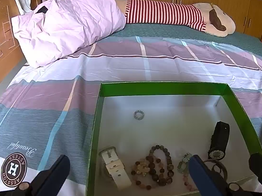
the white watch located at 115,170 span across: 2.3 centimeters
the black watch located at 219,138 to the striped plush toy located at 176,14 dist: 87.4 centimeters
